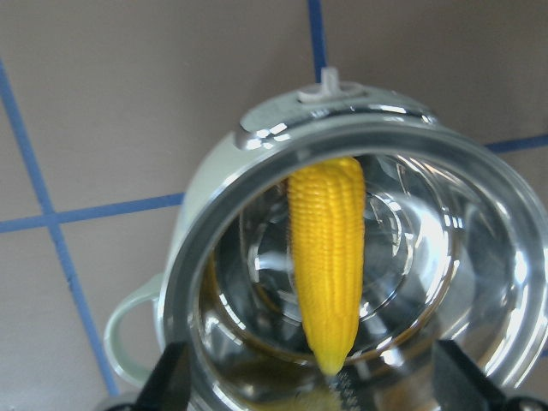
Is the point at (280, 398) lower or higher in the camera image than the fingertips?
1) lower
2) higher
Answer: 1)
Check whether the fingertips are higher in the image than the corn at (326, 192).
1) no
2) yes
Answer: 1)
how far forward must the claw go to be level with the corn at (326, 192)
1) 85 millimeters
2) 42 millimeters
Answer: 1)
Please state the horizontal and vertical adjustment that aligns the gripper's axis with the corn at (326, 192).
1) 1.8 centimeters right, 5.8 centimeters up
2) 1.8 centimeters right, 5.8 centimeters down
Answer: 1)
